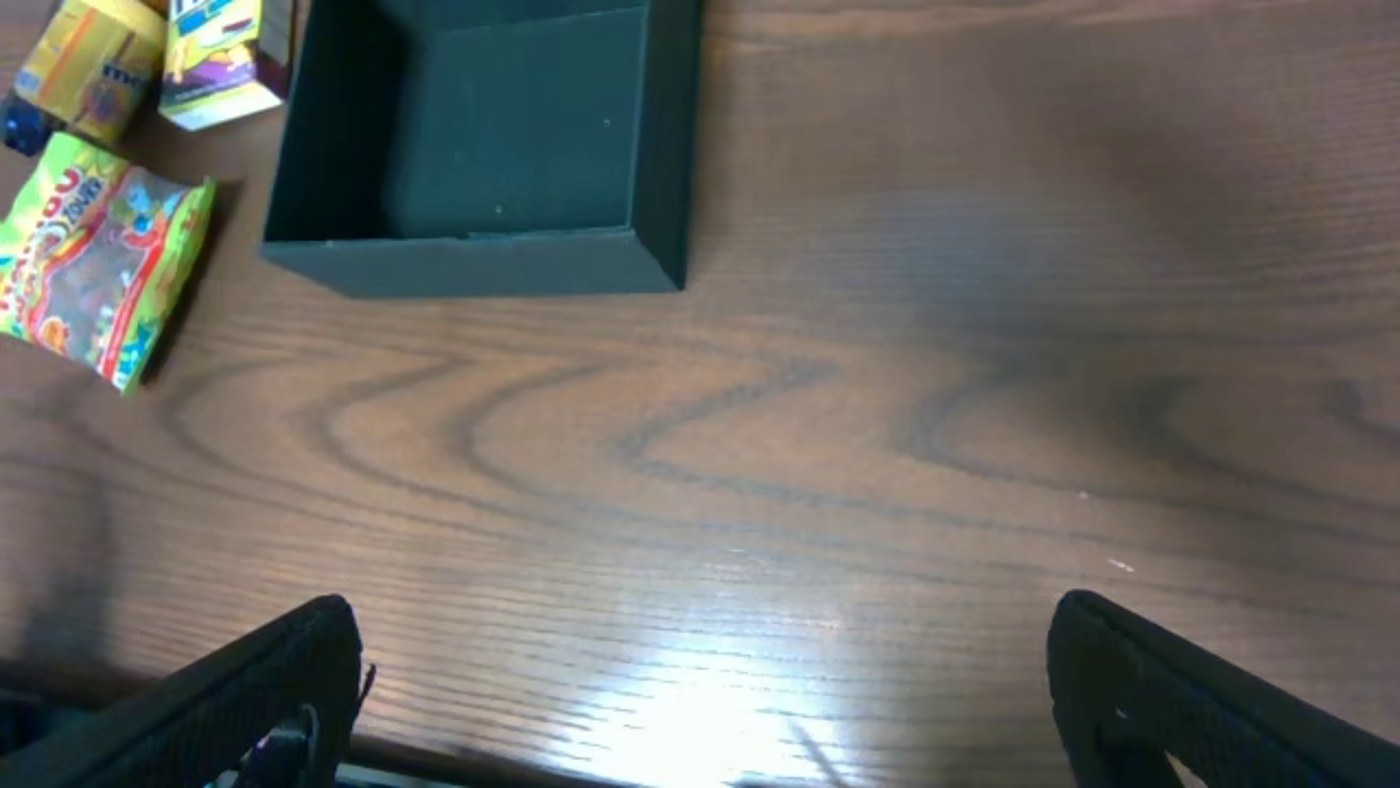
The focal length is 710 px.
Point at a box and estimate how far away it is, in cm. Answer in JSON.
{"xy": [484, 167], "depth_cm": 41.7}
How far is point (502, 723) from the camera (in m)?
0.346
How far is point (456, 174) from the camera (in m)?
0.421
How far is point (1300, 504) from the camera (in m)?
0.288
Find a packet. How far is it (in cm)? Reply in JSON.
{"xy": [103, 222], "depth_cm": 45.6}
